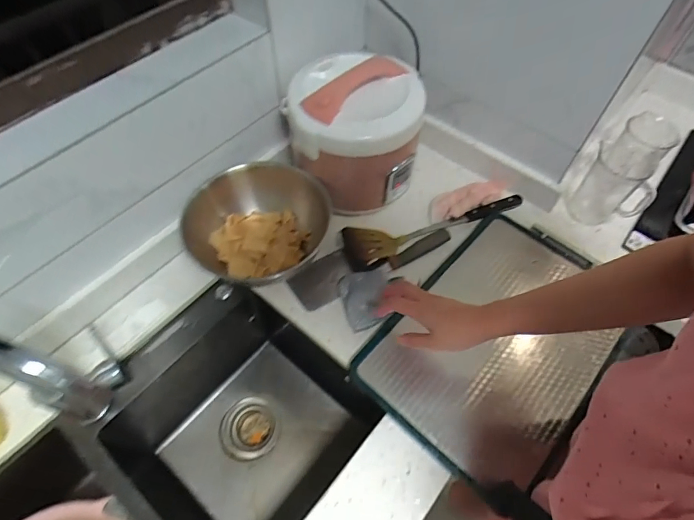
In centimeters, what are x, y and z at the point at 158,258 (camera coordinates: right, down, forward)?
(-32.1, -0.2, 72.0)

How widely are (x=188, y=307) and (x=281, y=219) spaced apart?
22.8cm

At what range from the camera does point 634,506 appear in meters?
0.29

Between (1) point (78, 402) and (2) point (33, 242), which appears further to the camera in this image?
(2) point (33, 242)

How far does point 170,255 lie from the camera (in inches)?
28.56

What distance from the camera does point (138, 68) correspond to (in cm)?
58.6

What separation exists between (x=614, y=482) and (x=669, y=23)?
3.151ft

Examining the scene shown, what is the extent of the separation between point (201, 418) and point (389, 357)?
0.42 metres

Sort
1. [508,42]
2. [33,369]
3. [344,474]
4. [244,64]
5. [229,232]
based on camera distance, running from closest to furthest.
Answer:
[33,369], [344,474], [244,64], [229,232], [508,42]

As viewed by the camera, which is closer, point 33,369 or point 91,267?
point 33,369

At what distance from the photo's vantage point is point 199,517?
2.285ft

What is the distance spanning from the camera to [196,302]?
2.393 ft

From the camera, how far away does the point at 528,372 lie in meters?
0.63

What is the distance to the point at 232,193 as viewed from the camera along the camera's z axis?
2.375 ft

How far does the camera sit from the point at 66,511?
0.62 m

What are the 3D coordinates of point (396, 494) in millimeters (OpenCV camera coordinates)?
(66, 313, 561)

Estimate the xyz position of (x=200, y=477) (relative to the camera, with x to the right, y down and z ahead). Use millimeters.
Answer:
(-261, 388, 750)

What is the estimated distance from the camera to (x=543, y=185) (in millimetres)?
778

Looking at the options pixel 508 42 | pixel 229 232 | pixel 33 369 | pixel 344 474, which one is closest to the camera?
pixel 33 369

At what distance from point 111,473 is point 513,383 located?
58.6cm

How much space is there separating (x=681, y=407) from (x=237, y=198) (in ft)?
2.14

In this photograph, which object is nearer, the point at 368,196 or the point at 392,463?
the point at 392,463

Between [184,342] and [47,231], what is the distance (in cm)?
28.0
